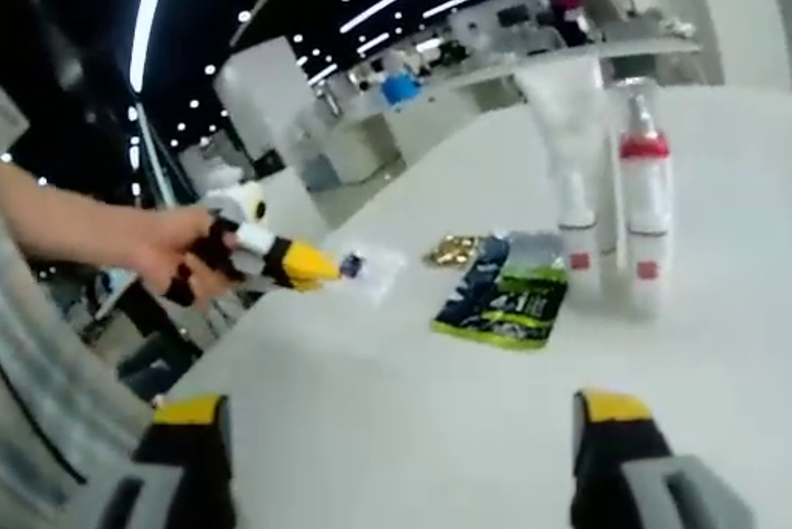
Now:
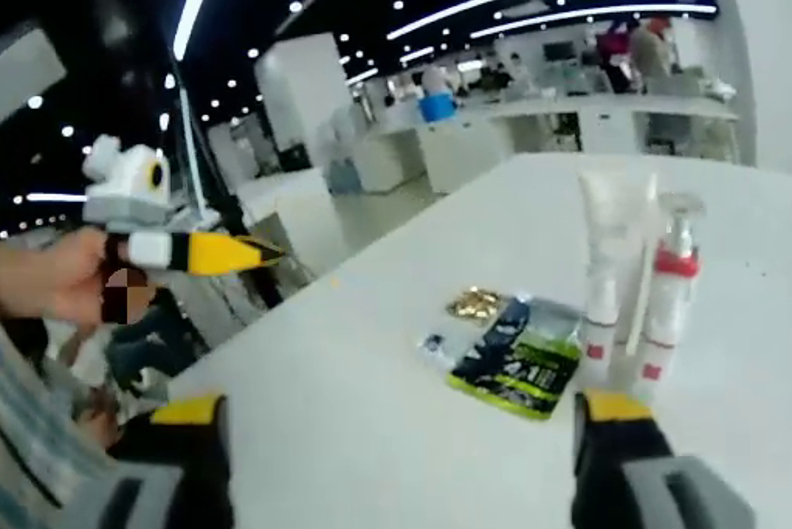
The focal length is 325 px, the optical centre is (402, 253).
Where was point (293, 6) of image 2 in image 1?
[242, 16]
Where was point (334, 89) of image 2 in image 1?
[296, 89]
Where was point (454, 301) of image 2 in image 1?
[431, 252]
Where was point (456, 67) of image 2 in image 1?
[414, 49]
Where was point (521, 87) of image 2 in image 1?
[482, 56]
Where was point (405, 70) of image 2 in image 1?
[364, 60]
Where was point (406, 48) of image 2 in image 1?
[362, 39]
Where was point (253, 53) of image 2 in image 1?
[210, 69]
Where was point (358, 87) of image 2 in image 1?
[321, 85]
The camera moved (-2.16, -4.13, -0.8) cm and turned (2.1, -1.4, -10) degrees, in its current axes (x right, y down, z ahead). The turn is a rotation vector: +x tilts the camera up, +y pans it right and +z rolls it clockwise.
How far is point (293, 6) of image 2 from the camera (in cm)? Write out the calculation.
In image 1: (242, 16)
Lens distortion: too large to triangulate
Estimated depth ≈ 278.4 cm
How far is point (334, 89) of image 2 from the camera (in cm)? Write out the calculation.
In image 1: (296, 89)
Lens distortion: too large to triangulate
Estimated depth ≈ 416.5 cm
